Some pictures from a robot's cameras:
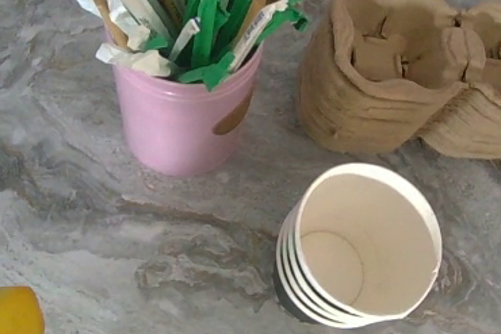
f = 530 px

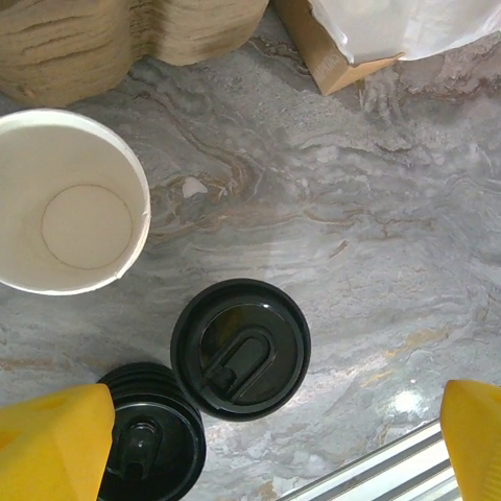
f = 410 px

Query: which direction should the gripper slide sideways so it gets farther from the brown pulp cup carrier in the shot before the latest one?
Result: left
